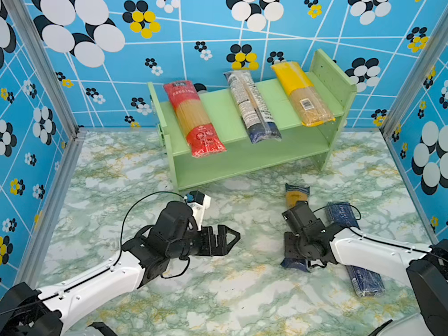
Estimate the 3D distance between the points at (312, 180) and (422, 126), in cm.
39.3
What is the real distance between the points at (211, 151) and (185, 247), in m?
0.225
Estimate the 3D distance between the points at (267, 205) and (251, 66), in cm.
44.9
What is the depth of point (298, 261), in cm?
85.7
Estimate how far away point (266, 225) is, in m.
0.981
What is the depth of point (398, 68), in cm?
105.9
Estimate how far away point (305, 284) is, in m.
0.868
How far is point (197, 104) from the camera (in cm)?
89.0
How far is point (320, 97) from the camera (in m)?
0.882
